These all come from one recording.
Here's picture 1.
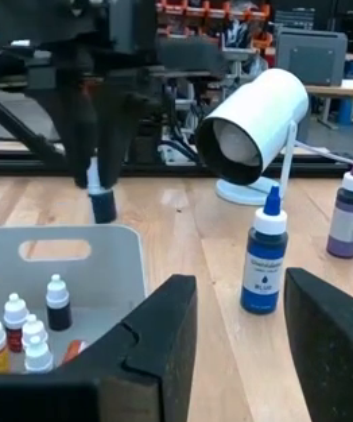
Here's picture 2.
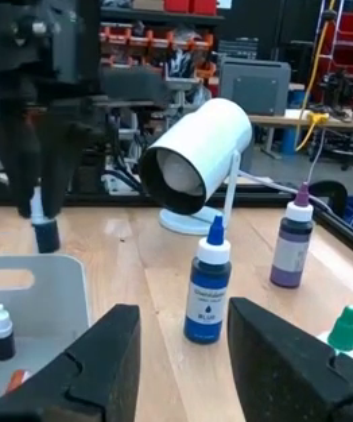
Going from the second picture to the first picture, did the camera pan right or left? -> Left.
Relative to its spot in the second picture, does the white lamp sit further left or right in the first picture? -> Right.
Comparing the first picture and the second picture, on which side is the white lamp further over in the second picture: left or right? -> Left.
